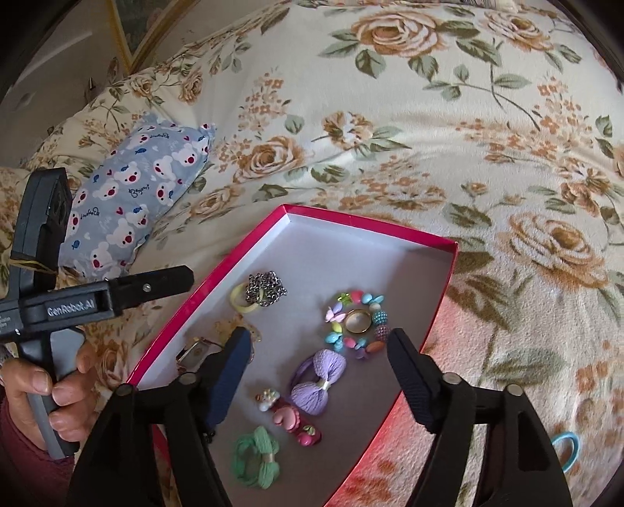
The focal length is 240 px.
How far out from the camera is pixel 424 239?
0.209 metres

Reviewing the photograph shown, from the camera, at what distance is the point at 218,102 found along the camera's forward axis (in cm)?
50.4

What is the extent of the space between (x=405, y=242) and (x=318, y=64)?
40.7cm

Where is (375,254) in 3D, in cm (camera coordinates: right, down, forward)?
(5.9, -1.3, 23.5)

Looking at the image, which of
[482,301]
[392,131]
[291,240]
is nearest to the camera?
[482,301]

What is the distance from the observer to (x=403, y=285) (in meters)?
0.202

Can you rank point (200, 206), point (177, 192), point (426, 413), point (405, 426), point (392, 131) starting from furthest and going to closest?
point (177, 192)
point (200, 206)
point (392, 131)
point (405, 426)
point (426, 413)

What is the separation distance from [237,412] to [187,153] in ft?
2.134

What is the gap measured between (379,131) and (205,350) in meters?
0.445

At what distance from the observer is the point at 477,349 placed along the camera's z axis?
14.7 cm

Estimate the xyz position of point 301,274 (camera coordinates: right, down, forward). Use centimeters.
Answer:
(-1.6, 0.7, 24.4)

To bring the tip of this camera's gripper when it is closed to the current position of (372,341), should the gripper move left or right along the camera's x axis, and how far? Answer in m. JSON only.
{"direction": "right", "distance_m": 0.041}

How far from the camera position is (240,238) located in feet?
1.102

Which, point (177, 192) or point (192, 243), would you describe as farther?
point (177, 192)

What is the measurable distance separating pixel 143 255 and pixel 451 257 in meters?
0.589

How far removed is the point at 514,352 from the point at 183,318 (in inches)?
12.09

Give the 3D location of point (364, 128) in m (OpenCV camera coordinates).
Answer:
(0.090, -0.261, 0.392)

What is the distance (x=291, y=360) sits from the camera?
7.23 inches

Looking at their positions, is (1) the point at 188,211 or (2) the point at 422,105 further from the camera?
(1) the point at 188,211

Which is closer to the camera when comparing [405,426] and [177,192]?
[405,426]

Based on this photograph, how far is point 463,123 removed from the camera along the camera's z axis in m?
0.310

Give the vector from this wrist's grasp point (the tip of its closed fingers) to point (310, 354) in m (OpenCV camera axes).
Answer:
(-0.006, 0.033, 0.054)

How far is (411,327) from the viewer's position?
172mm

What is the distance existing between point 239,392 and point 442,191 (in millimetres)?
327

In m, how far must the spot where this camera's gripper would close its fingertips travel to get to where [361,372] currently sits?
0.060

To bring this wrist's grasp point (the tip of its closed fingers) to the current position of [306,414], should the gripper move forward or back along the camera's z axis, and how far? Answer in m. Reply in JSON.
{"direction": "forward", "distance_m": 0.019}

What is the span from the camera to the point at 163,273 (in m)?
0.133
